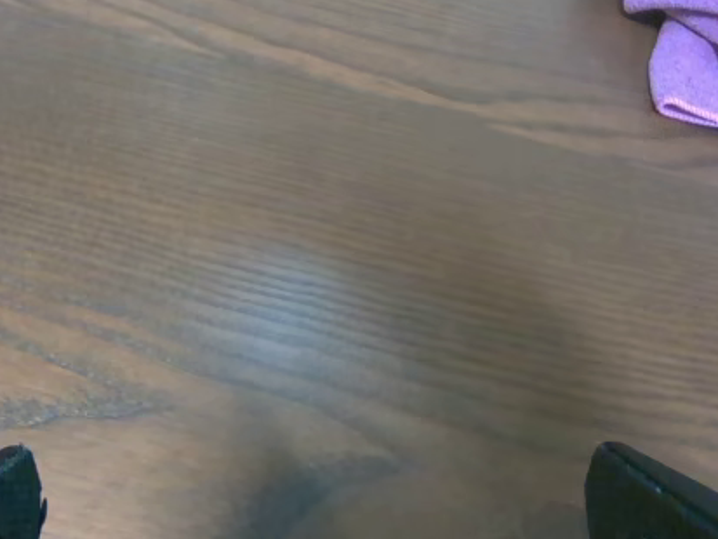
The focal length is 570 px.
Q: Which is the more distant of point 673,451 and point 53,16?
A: Point 53,16
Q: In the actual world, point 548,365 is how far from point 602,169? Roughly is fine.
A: 5 in
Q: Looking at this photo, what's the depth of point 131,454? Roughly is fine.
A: 7 in
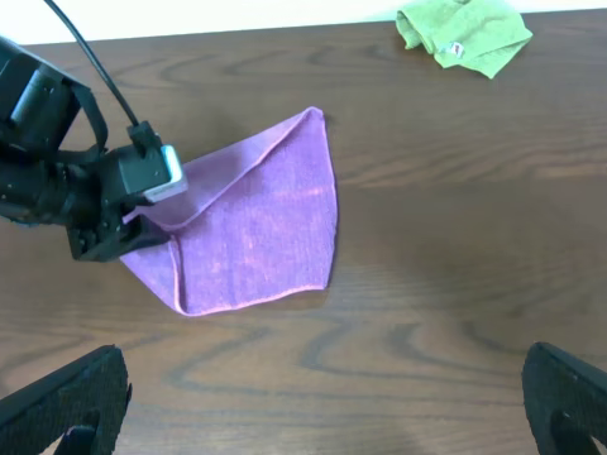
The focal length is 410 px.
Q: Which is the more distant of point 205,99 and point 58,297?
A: Point 205,99
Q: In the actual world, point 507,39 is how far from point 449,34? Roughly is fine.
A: 4 in
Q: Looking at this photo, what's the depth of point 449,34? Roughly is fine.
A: 24 in
